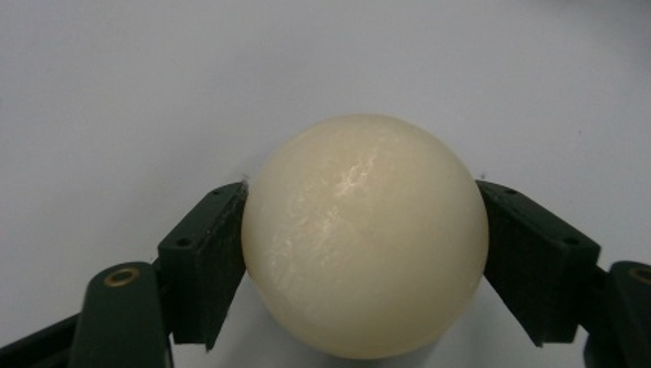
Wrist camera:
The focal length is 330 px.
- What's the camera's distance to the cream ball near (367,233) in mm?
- 74 mm
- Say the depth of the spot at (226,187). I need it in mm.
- 92 mm
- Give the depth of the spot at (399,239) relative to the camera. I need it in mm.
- 73 mm
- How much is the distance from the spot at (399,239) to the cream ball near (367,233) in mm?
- 7 mm
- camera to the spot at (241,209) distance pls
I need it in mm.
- 88 mm
